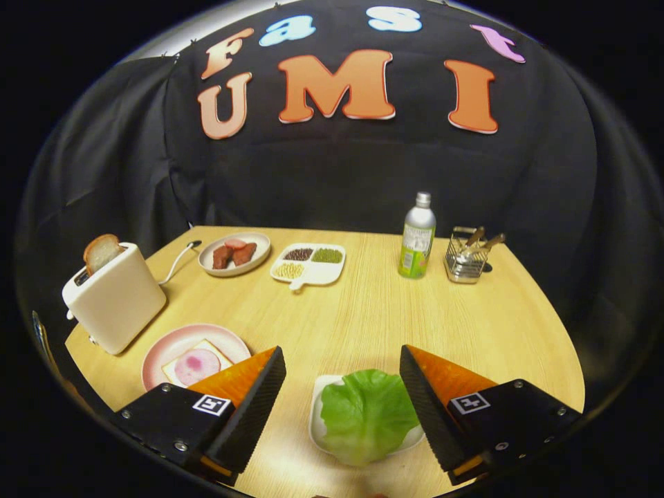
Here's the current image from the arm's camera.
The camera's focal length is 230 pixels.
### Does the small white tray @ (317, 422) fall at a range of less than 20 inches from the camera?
Yes

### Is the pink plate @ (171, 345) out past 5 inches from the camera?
Yes

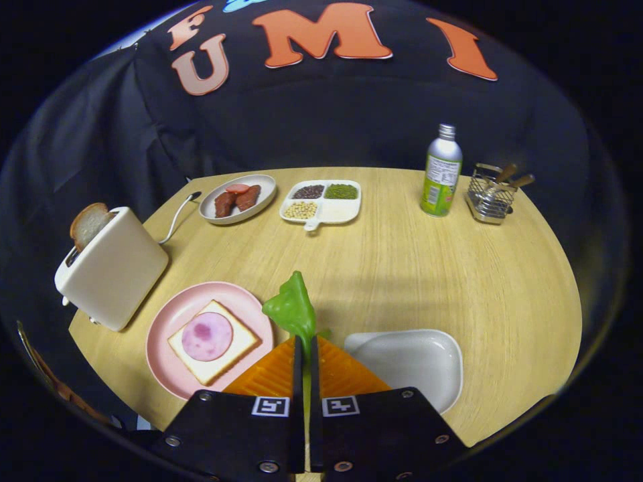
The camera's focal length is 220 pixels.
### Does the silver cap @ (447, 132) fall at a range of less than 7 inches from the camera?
No

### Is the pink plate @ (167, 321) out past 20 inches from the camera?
No

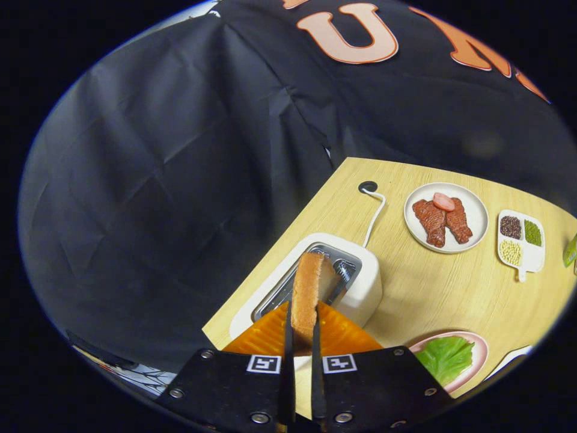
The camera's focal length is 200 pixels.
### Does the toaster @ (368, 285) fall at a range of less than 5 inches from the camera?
No

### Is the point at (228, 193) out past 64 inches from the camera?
No

